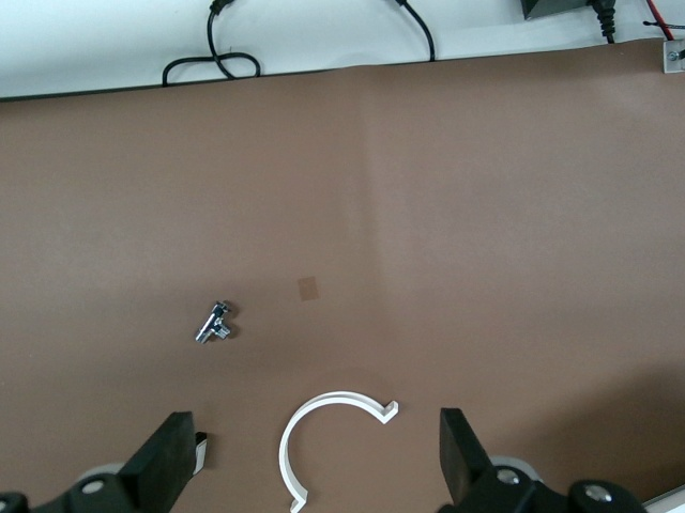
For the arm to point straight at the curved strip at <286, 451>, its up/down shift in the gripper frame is 223mm down.
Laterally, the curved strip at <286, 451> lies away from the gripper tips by 69mm to the left.
